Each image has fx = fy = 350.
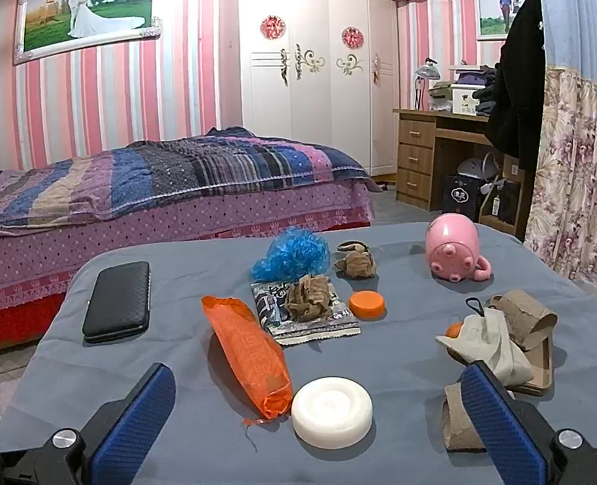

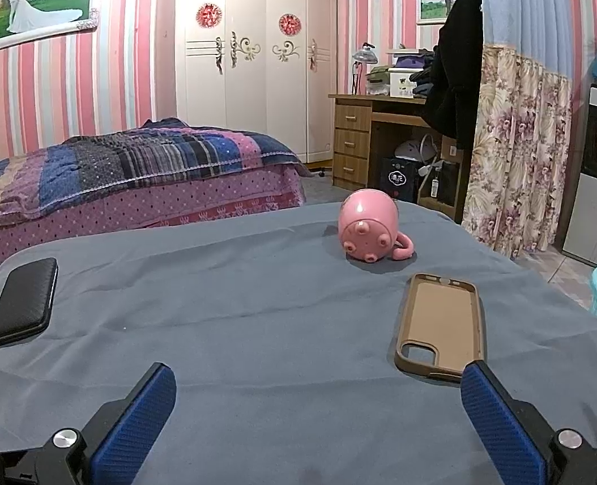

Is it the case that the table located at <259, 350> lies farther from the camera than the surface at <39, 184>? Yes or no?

No.

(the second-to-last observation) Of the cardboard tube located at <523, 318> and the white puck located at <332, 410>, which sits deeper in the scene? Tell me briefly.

It would be the cardboard tube.

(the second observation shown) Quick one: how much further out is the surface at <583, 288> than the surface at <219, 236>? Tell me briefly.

Looks like 78.6 centimeters.

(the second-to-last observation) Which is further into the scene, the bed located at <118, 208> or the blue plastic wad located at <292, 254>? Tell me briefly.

The bed, it's more distant.

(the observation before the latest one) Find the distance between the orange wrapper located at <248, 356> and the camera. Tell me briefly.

About 27.4 centimeters.

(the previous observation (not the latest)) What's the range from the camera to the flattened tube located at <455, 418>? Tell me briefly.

Depth: 20.2 centimeters.

